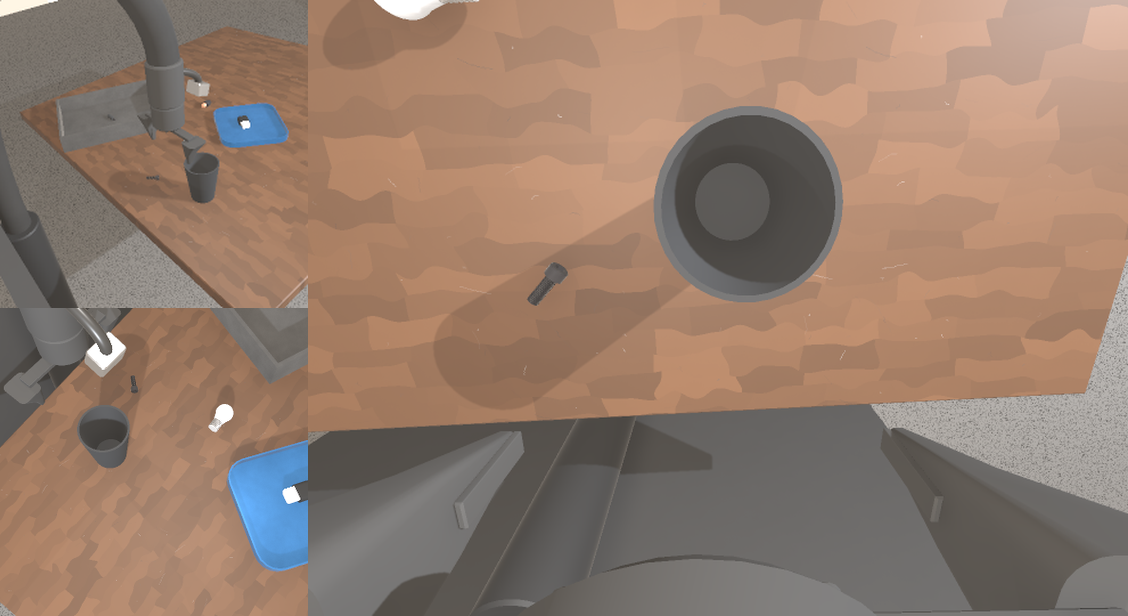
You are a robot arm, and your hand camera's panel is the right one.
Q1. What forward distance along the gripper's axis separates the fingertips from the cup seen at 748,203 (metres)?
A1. roughly 0.144 metres

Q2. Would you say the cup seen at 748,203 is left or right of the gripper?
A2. right

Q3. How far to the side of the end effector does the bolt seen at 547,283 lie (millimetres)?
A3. left: 102 millimetres

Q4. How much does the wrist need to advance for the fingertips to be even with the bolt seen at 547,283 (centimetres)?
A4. roughly 13.8 centimetres

